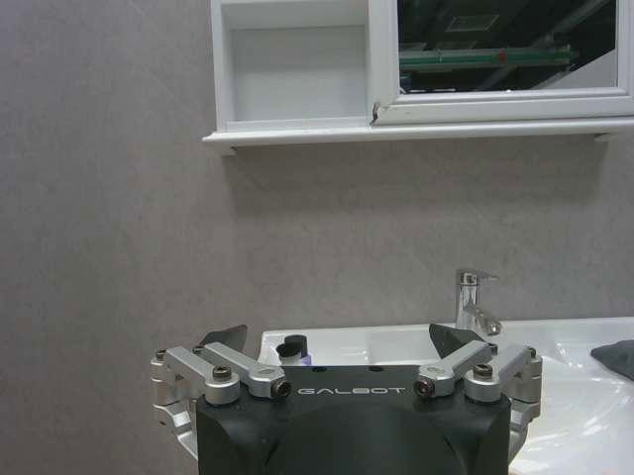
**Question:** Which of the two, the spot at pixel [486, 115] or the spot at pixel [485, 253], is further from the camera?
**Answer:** The spot at pixel [485, 253].

